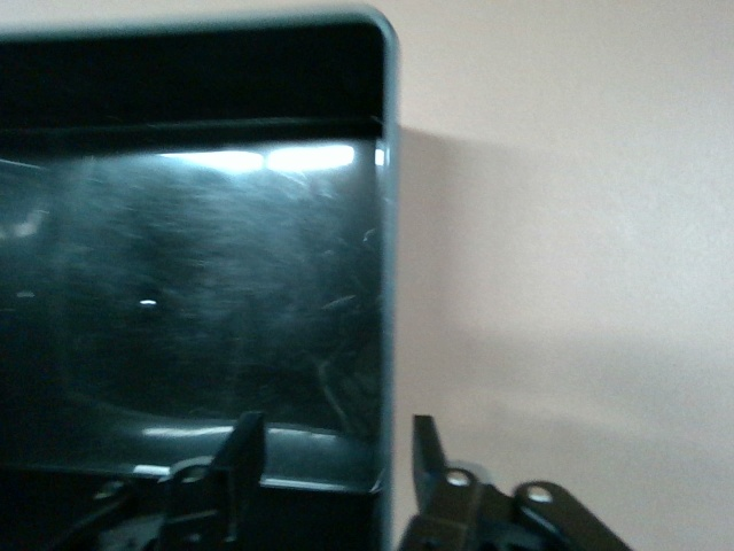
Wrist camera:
What distance separates point (392, 280) from the camera? 0.192m
distance from camera to point (486, 265)? 0.245m
Who's closer to the camera, point (494, 173) or point (428, 501)? point (428, 501)
Depth estimate for point (346, 208), please. 0.232m
Estimate, in the real 3D scene, the distance from point (346, 208) to point (486, 265). 0.083m
Distance from point (602, 269) to point (392, 280)? 0.125m
How far from the camera would you say point (602, 269) is? 0.238m
